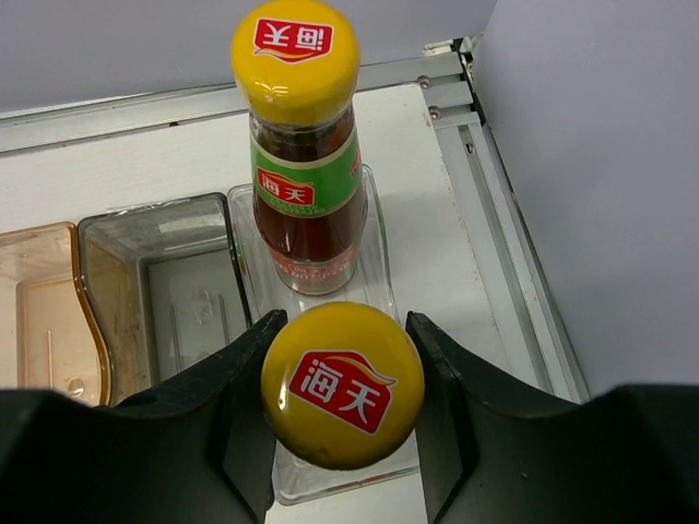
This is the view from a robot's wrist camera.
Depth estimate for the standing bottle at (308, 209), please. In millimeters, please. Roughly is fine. Close to 155 mm.
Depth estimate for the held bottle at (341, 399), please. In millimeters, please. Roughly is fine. Close to 85 mm.
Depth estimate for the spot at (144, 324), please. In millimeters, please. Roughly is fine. Close to 270 mm.
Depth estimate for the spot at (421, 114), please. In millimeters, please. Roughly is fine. Close to 323 mm.
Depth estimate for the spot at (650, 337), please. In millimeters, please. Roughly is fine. Close to 243 mm.
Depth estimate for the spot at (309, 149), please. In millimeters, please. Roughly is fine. Close to 126 mm.
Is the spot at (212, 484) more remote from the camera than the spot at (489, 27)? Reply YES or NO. NO
